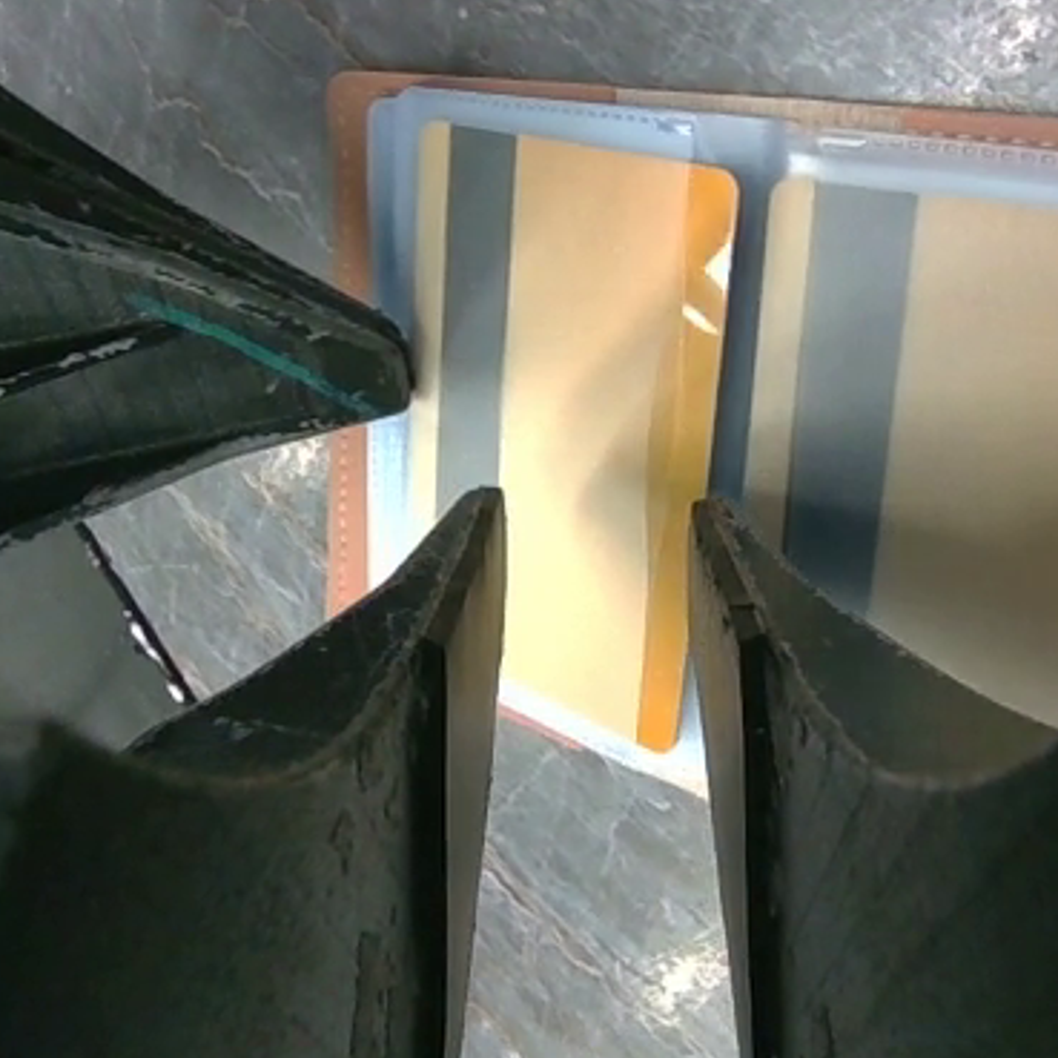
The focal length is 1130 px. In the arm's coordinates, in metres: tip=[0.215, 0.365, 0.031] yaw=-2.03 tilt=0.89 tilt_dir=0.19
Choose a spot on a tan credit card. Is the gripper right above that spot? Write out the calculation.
Tan credit card: at (572, 265)
Going straight down, the gripper lands at: (651, 491)
Gap right in the picture ≈ -0.013 m
Gap up in the picture ≈ 0.031 m
Picture right, in the arm's axes = (cos(yaw), sin(yaw)) = (cos(-2.03), sin(-2.03)) = (-0.443, -0.896)
Picture up, in the arm's axes = (-sin(yaw), cos(yaw)) = (0.896, -0.443)
Move = gap right × picture right + gap up × picture up = -0.013 × (-0.443, -0.896) + 0.031 × (0.896, -0.443) = (0.034, -0.002) m
Goal = tip + move = (0.215, 0.365) + (0.034, -0.002) = (0.249, 0.363) m
Length of the move = √(0.034² + (-0.002)²) = 0.034 m
Lined up (within 0.02 m)? 0.034 ≥ 0.02, so no
